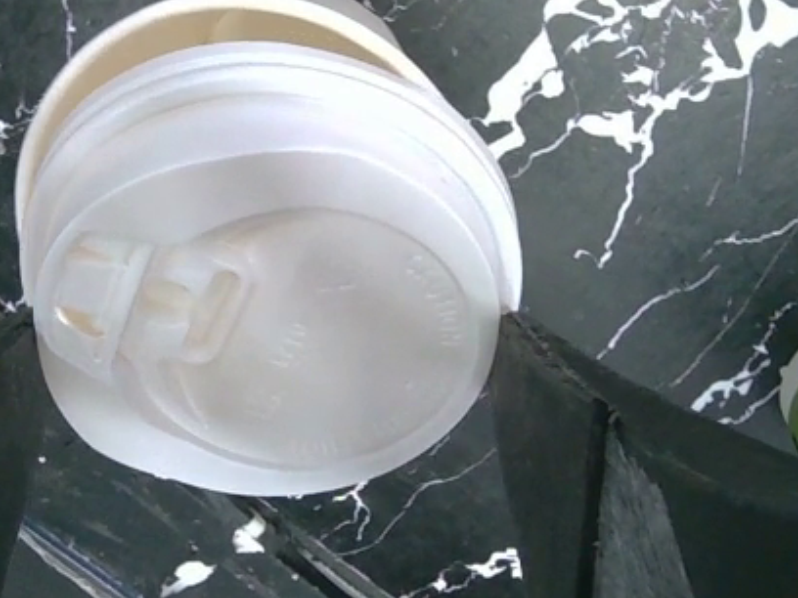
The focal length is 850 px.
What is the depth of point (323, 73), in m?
0.127
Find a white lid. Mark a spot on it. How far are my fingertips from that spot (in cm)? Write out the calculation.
Where the fingertips would meet: at (267, 328), depth ≈ 14.9 cm
White lid: at (266, 233), depth ≈ 13.1 cm
Ahead = object depth - fingertip depth = 13.1 - 14.9 = -1.8 cm
Right of the fingertips ≈ 0.1 cm
Down from the fingertips ≈ -1.7 cm
Distance = √(ahead² + right² + down²) = √((-1.8)² + 0.1² + (-1.7)²) = 2.5 cm
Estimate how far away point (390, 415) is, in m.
0.150
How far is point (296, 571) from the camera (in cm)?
35.0
